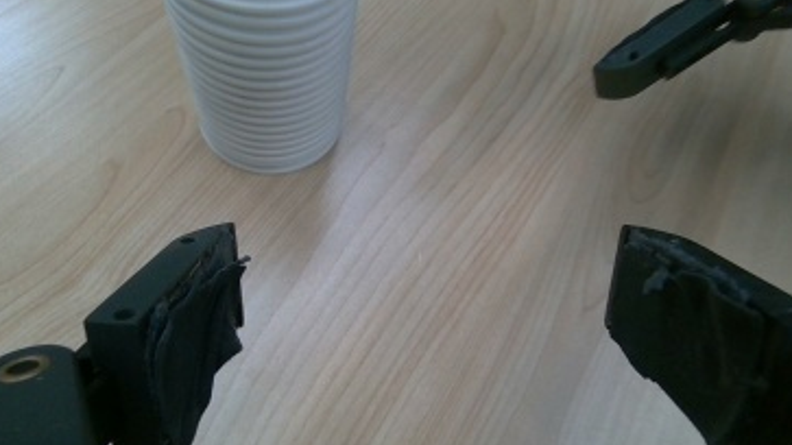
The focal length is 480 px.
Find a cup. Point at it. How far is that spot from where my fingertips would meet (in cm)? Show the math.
Where the fingertips would meet: pixel (419, 252), depth ≈ 11.2 cm
Cup: pixel (262, 31), depth ≈ 15.8 cm
Forward = object depth - fingertip depth = 15.8 - 11.2 = 4.6 cm
Right of the fingertips ≈ -4.8 cm
Down from the fingertips ≈ -7.3 cm
Distance = sqrt(forward^2 + right^2 + down^2) = sqrt(4.6^2 + (-4.8)^2 + (-7.3)^2) = 9.9 cm
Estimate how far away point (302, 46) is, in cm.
16.7
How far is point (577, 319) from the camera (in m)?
0.22
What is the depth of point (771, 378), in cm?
6.5
